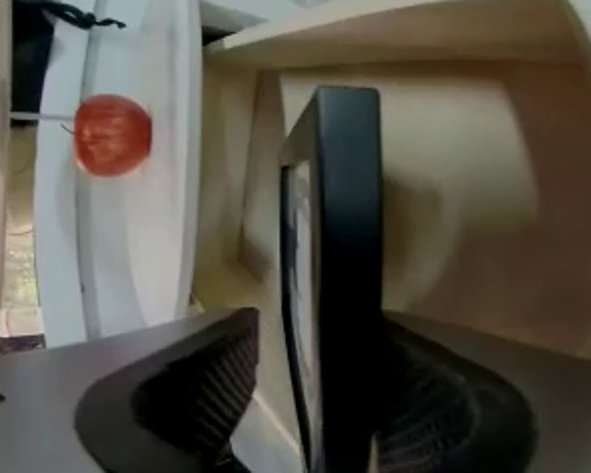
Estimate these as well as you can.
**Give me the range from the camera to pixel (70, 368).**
Around 2.5 in.

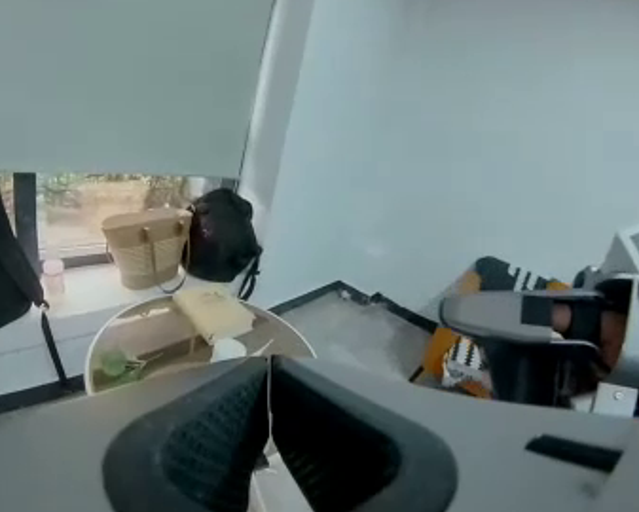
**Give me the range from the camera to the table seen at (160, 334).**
Around 29.9 in.

